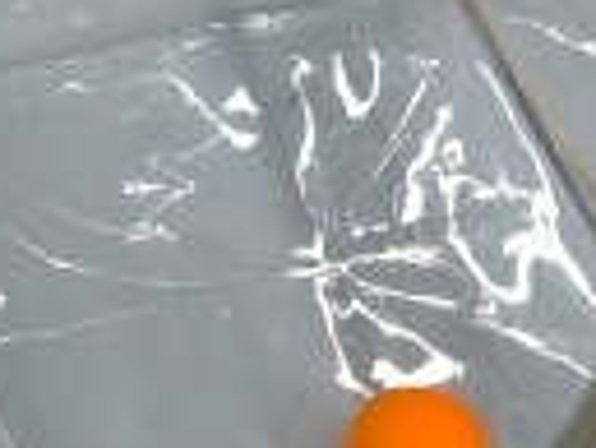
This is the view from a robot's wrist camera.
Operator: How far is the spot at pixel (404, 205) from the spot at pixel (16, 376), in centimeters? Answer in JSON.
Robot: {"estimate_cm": 13.8}
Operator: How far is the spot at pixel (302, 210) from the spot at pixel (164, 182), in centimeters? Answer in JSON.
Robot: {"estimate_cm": 4.7}
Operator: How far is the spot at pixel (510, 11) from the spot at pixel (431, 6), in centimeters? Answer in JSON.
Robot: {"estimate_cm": 3.1}
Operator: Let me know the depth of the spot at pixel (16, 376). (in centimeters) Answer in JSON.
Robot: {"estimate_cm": 29.7}
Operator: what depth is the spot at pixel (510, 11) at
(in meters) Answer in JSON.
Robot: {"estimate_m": 0.387}
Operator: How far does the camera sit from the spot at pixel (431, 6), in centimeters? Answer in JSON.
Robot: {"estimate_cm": 38.6}
